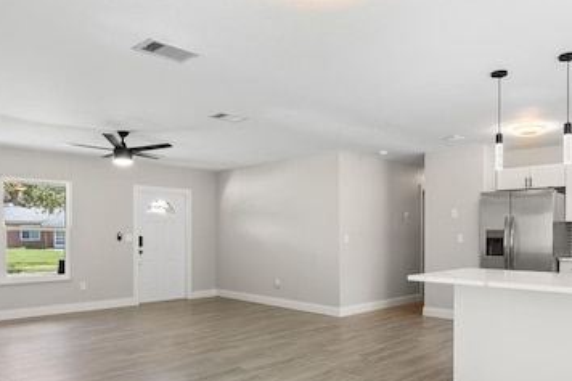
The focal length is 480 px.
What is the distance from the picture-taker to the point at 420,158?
25.7ft

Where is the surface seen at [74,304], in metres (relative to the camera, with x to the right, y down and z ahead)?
(-3.27, 1.83, 7.92)

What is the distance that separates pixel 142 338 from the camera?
5871mm

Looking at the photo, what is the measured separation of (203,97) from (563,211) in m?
4.45

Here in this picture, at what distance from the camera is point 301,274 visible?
766cm

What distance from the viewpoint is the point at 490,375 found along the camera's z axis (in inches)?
123

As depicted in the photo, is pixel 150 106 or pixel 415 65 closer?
pixel 415 65

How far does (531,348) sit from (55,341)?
518 cm

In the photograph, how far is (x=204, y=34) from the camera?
3164mm

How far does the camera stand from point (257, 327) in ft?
20.8

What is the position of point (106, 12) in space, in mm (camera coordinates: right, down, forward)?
(-972, -977, 2934)

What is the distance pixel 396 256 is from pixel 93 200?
501cm

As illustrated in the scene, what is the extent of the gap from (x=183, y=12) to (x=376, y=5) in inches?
42.3

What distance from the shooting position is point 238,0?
2.70m

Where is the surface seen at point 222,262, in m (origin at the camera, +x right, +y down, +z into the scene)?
(-1.17, 1.42, 9.38)

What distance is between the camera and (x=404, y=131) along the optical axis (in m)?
5.63

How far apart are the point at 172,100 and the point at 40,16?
1727 mm

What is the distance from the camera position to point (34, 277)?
759cm

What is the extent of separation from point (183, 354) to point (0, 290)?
3.76 metres

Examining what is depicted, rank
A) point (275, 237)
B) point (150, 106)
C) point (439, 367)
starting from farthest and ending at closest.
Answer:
point (275, 237) → point (150, 106) → point (439, 367)

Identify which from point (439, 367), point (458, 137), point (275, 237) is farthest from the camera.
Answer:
point (275, 237)

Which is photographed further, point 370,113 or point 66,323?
point 66,323

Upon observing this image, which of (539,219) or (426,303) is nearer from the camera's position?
(539,219)
